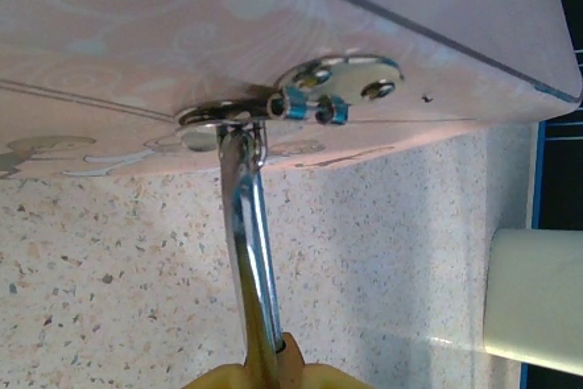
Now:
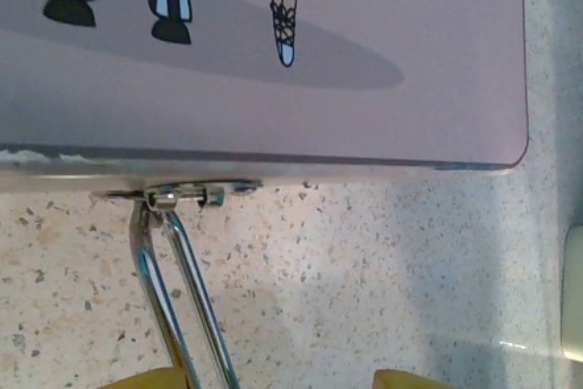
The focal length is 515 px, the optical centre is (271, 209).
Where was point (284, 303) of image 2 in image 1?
[218, 293]
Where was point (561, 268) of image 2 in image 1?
[486, 267]
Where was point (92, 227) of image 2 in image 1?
[21, 207]
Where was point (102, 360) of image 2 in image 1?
[26, 345]
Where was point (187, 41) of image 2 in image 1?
moved
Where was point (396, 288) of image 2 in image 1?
[330, 281]
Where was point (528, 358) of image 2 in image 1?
[452, 352]
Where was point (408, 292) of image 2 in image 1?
[341, 285]
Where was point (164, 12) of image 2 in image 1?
moved
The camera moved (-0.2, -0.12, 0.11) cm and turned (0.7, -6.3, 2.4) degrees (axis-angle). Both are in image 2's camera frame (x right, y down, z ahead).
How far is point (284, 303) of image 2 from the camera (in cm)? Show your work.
Match in image 1: (218, 293)
Lens distortion: small
With the camera's turn undone = (218, 293) rotated by (-0.7, 6.3, -2.4) degrees = (278, 300)
Shift in x = 278 - 284 = -6 px, too small to triangulate
Depth by eye ≈ 20.9 cm
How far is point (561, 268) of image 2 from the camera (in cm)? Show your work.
Match in image 1: (486, 267)
Lens distortion: small
With the camera's turn undone = (486, 267) rotated by (-0.7, 6.3, -2.4) degrees = (559, 266)
Shift in x = 559 - 561 = -2 px, too small to triangulate
Depth by eye ≈ 44.1 cm
